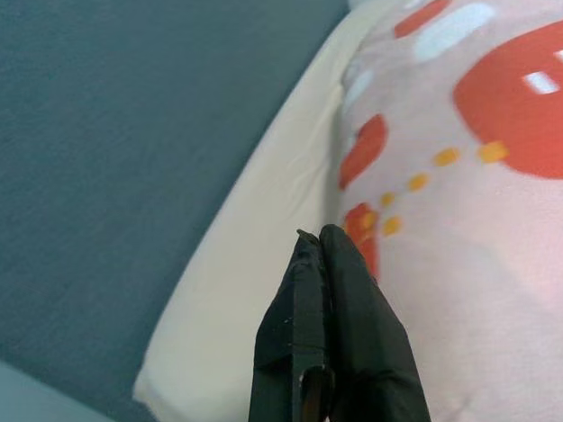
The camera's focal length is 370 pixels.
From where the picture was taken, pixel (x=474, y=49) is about 19.6 cm away.
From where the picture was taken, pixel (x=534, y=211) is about 13.0 cm away.
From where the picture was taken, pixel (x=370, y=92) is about 28.7 cm away.
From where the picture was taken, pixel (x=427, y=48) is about 24.5 cm away.
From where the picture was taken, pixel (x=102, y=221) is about 32.5 cm away.
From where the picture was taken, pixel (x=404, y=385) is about 6.1 cm away.
